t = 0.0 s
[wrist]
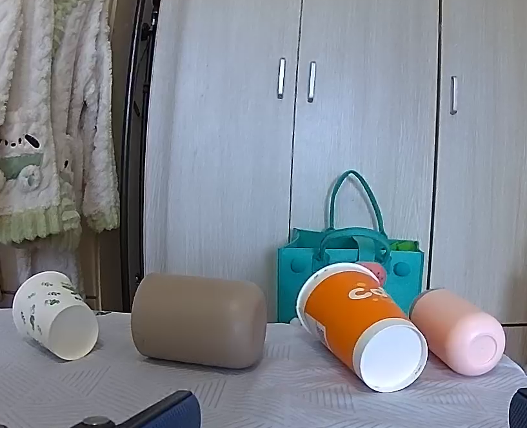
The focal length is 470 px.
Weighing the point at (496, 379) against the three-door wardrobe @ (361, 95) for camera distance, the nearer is the point at (496, 379).
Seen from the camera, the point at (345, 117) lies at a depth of 112 cm.
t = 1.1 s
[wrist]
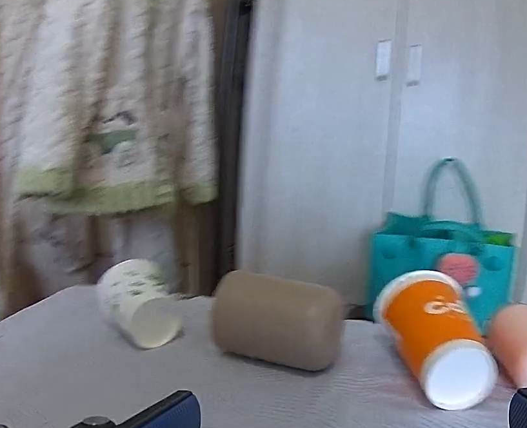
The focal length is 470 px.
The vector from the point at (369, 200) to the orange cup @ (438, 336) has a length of 77 cm.
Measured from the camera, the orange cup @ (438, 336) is 35 cm away.
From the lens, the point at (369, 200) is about 110 cm away.
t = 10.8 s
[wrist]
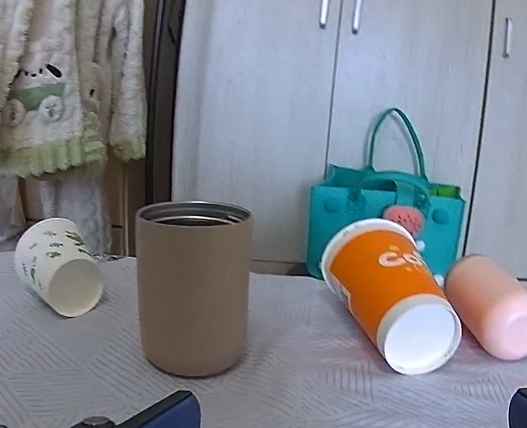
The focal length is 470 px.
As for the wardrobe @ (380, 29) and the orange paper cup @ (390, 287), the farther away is the wardrobe.
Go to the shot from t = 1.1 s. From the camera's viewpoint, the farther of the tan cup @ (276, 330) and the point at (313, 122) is the point at (313, 122).
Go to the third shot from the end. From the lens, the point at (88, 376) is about 36 cm away.
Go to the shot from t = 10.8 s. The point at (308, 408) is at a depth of 27 cm.
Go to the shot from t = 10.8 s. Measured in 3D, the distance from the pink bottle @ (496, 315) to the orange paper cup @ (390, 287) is 9 cm.
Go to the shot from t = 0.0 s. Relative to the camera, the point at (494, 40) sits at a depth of 111 cm.
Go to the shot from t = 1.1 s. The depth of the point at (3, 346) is 41 cm.
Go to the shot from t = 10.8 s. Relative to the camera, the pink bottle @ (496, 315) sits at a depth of 32 cm.
